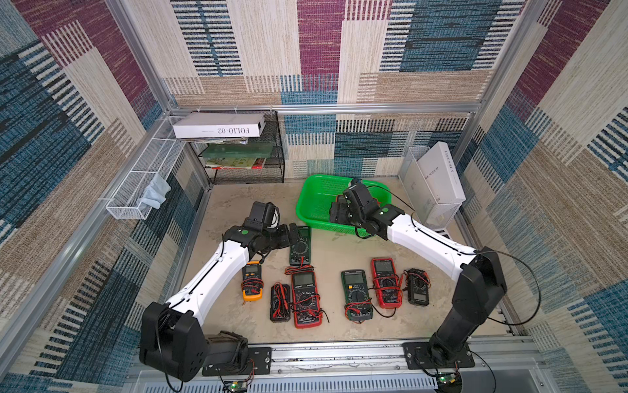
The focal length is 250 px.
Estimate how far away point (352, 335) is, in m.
0.796
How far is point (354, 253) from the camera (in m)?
0.980
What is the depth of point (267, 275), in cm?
92.6
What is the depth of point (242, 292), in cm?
84.1
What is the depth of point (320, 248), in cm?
98.4
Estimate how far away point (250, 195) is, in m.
1.180
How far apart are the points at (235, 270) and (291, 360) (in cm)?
41.6
